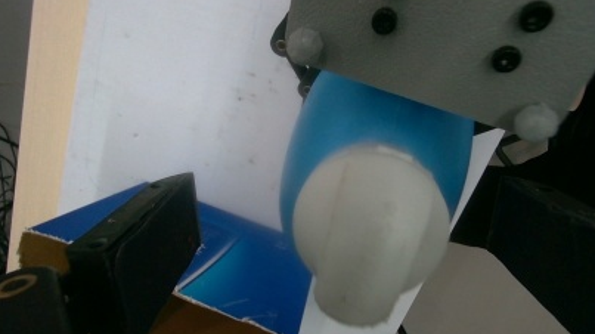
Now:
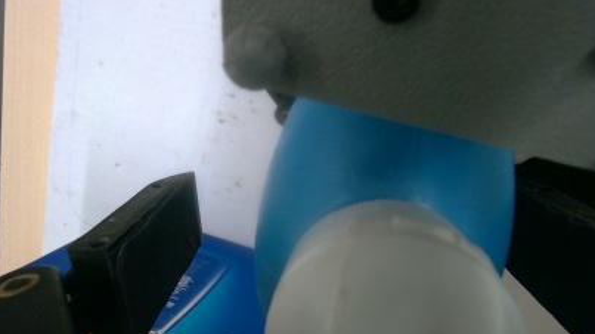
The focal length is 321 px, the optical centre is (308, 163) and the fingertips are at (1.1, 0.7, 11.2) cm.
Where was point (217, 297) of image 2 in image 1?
[228, 264]
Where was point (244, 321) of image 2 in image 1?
[253, 287]
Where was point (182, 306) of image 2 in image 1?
[196, 268]
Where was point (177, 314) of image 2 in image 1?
[192, 274]
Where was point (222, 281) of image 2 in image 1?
[232, 250]
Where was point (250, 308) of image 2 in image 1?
[259, 276]
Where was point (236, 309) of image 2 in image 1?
[246, 276]
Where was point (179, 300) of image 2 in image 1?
[193, 263]
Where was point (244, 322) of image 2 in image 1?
[253, 288]
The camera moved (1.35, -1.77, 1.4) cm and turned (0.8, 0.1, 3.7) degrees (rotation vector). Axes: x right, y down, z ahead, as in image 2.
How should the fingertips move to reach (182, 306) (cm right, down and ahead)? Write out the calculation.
Match in image 1: (196, 268)
Lens distortion: small
With the camera's turn undone = (196, 268) rotated by (-0.8, -0.1, -3.7) degrees = (202, 280)
Parallax in y = 280 - 306 = -26 px
Pixels from centre = 280 - 163 = 117 px
Depth = (focal length · move down - pixels from centre · move ahead) / parallax = (321 · (-1.77) - 117 · 1.4) / (-26) = (-568.17 - 163.8) / (-26) = -731.97 / (-26) = 28.2 cm
Right of the camera ≈ -11.2 cm
Down from the camera ≈ 12.7 cm
From the fingertips = (right, down, depth) - fingertips = (-11.2, 12.7, 28.2) - (1.1, 0.7, 11.2) = (-12.3, 12.0, 17.0) cm
Between the fingers? no
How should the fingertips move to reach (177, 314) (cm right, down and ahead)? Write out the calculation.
Match in image 1: (192, 274)
Lens distortion: small
With the camera's turn undone = (192, 274) rotated by (-0.8, -0.1, -3.7) degrees = (198, 286)
Parallax in y = 286 - 314 = -28 px
Pixels from centre = 286 - 163 = 123 px
Depth = (focal length · move down - pixels from centre · move ahead) / parallax = (321 · (-1.77) - 123 · 1.4) / (-28) = (-568.17 - 172.2) / (-28) = -740.37 / (-28) = 26.4 cm
Right of the camera ≈ -10.9 cm
Down from the camera ≈ 12.5 cm
From the fingertips = (right, down, depth) - fingertips = (-10.9, 12.5, 26.4) - (1.1, 0.7, 11.2) = (-12.0, 11.8, 15.2) cm
Between the fingers? no
